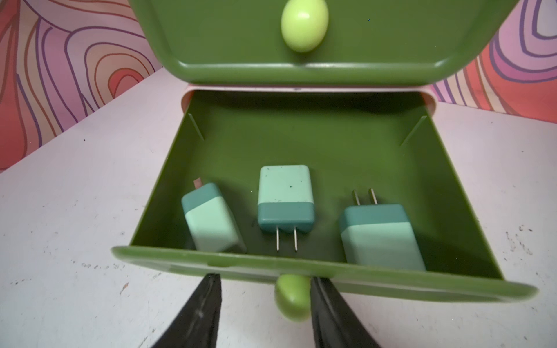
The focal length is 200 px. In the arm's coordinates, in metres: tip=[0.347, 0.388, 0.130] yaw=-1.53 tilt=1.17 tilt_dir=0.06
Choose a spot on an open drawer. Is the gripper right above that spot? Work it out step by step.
Open drawer: at (300, 136)
Where the gripper would land: (276, 317)
Error right in the image ≈ 0.026 m
Error up in the image ≈ 0.111 m
Image right, in the arm's axes = (cos(yaw), sin(yaw)) = (cos(-1.53), sin(-1.53)) = (0.041, -0.999)
Image up, in the arm's axes = (-sin(yaw), cos(yaw)) = (0.999, 0.041)
Move = error right · image right + error up · image up = 0.026 · (0.041, -0.999) + 0.111 · (0.999, 0.041) = (0.112, -0.021) m
New position = tip + move = (0.347, 0.388) + (0.112, -0.021) = (0.459, 0.367) m
Length of the move = √(0.112² + (-0.021)²) = 0.114 m
Lined up (within 0.02 m)? 0.114 ≥ 0.02, so no
